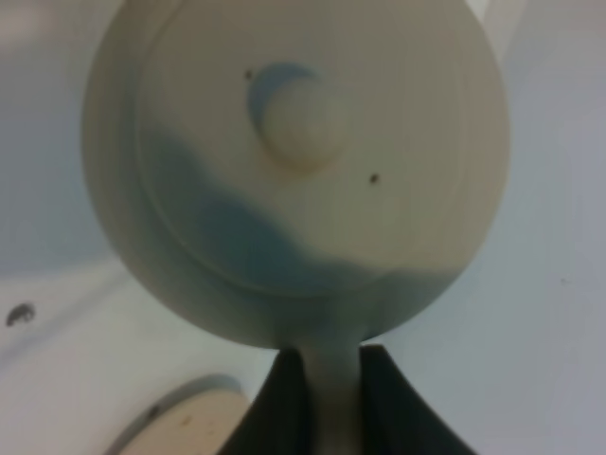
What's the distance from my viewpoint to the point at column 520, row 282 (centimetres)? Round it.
about 39 centimetres
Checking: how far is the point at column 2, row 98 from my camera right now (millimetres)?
about 162 millimetres
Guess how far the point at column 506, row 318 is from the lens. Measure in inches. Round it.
about 16 inches
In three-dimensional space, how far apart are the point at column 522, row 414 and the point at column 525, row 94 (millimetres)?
about 221 millimetres
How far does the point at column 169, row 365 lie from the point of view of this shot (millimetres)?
about 285 millimetres
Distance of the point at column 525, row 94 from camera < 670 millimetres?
yes
